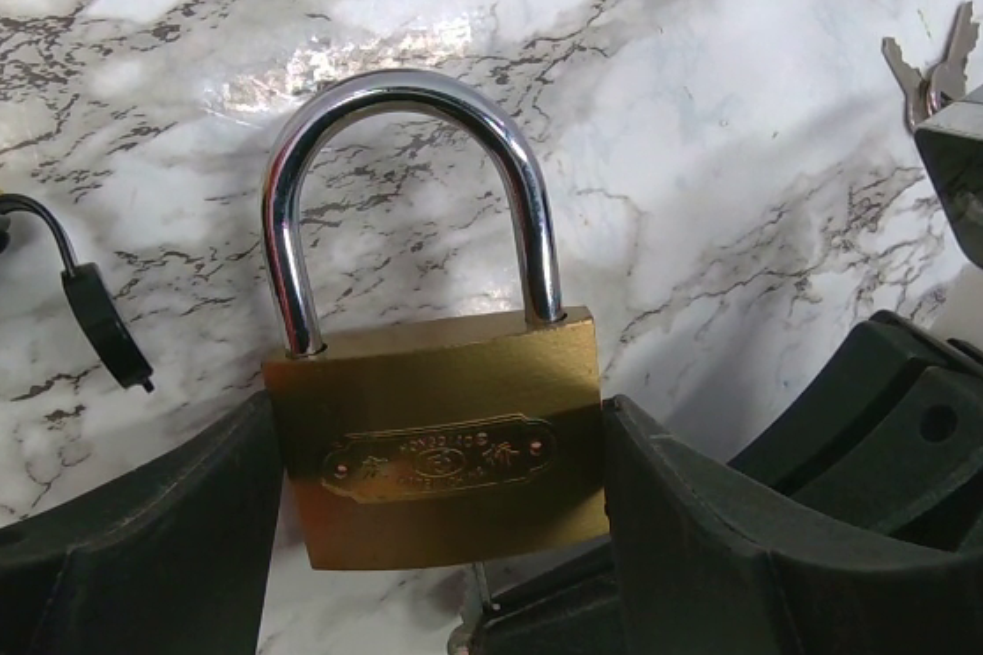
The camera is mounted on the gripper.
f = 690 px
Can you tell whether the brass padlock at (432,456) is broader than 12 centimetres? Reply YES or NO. NO
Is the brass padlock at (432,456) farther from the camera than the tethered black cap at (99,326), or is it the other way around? brass padlock
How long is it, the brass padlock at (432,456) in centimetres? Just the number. 9.9
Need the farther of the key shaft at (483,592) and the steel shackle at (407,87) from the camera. key shaft
